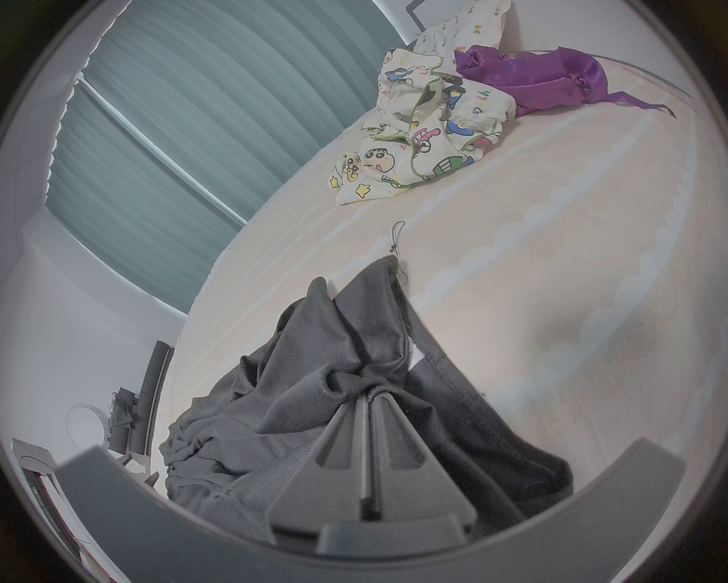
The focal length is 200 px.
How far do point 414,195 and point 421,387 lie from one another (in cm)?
18.0

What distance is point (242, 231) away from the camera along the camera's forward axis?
107.6 cm

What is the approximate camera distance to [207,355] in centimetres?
34.9

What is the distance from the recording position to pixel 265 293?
290 millimetres

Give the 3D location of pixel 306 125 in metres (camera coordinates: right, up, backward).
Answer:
(-0.390, 1.136, -1.072)

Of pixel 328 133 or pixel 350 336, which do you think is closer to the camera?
pixel 350 336

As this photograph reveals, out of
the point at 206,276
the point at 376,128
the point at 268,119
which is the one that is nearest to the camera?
the point at 376,128

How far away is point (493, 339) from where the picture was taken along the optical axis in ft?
0.294

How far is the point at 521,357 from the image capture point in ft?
0.252

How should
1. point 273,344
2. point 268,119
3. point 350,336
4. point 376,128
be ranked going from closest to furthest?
1. point 350,336
2. point 273,344
3. point 376,128
4. point 268,119

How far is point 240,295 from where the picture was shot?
382mm

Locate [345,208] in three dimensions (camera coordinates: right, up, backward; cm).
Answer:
(-2.6, 12.0, -27.2)

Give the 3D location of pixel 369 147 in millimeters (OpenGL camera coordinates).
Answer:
(7, 193, -229)

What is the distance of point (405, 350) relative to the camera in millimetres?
107

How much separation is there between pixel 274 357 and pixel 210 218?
1813mm

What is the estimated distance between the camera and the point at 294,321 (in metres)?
0.155

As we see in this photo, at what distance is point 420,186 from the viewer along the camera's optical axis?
19.3cm

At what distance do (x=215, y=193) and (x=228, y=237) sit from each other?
0.412 meters

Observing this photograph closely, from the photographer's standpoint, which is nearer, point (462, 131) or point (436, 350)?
point (436, 350)

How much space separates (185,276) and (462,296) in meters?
2.429

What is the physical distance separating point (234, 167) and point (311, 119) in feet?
2.144

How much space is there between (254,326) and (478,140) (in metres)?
0.353

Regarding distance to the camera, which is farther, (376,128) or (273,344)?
(376,128)
